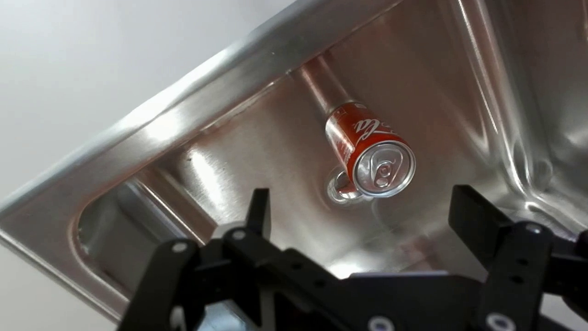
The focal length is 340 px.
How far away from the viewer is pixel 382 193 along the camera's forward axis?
0.289 meters

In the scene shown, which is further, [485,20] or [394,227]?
[394,227]

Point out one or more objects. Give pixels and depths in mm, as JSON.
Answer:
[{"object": "drain", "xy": [337, 186], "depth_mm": 395}, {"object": "can", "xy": [369, 146], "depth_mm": 267}]

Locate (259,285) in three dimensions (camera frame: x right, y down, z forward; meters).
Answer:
(-0.010, 0.034, 0.098)

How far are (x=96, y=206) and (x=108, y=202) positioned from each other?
0.022 m

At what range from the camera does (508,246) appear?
10.0cm

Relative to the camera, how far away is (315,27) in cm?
20.9

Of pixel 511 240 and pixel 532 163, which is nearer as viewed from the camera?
pixel 511 240

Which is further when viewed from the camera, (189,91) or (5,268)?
(5,268)

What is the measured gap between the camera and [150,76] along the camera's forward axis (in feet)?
1.034

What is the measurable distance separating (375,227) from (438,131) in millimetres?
141

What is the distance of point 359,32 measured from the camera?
31.8cm

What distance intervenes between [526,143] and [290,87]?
26.0 cm

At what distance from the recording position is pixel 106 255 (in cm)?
29.0

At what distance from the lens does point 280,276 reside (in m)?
0.089

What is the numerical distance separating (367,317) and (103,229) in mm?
291

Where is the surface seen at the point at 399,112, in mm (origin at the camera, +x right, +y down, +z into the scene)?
(110, -58, 359)

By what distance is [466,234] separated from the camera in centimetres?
14.6
